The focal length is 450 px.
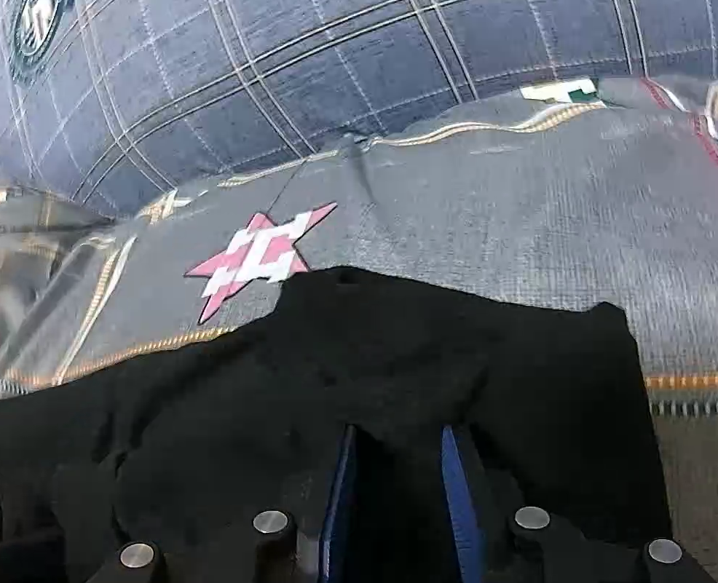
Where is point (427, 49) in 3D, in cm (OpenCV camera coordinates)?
(5.0, -19.0, 31.0)

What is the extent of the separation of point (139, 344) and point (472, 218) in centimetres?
19.3

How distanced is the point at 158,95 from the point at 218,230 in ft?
0.598

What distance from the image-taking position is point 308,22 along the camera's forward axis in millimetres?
312

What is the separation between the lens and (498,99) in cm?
30.7

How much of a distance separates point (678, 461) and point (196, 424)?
0.482 ft

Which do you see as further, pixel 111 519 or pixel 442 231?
pixel 442 231

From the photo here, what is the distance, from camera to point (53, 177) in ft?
1.391

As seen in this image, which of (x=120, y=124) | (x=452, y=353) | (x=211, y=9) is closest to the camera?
(x=452, y=353)

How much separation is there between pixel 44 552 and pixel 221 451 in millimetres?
86

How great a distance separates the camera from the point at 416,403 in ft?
0.381

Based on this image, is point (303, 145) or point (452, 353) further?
point (303, 145)

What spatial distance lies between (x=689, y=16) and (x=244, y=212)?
38.5cm

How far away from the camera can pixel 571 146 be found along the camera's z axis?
0.712 ft

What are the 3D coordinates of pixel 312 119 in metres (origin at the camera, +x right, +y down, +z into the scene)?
(-0.041, -0.146, 0.361)

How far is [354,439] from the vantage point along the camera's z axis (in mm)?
107

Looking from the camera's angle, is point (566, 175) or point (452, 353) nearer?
point (452, 353)

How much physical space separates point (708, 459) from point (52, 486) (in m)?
0.219

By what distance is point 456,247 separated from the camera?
188 millimetres

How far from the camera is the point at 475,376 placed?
116mm

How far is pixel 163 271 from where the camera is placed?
11.15 inches

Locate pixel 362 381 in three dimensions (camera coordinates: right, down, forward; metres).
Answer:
(0.001, 0.026, 0.128)

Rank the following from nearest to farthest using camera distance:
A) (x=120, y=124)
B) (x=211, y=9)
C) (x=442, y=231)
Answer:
(x=442, y=231) < (x=211, y=9) < (x=120, y=124)
